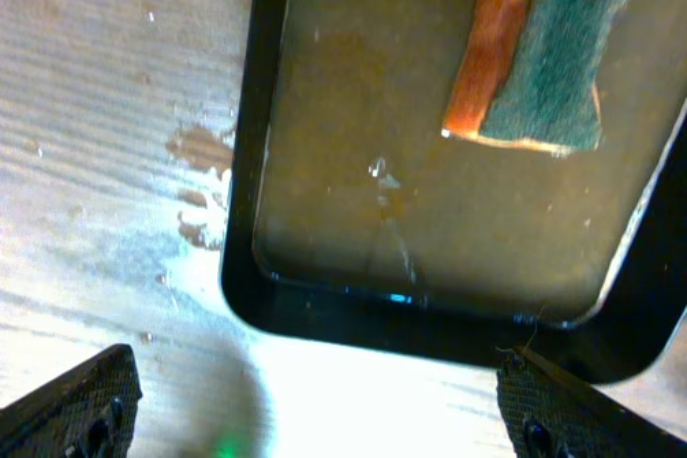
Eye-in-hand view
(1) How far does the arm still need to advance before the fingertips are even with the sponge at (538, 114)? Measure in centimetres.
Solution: approx. 8.8cm
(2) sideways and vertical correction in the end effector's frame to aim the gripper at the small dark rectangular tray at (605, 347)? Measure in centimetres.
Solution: right by 13.2cm / down by 7.2cm
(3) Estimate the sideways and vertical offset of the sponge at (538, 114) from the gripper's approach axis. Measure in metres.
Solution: right by 0.080m / up by 0.034m
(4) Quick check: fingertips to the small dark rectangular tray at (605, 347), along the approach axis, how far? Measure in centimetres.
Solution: approx. 8.3cm
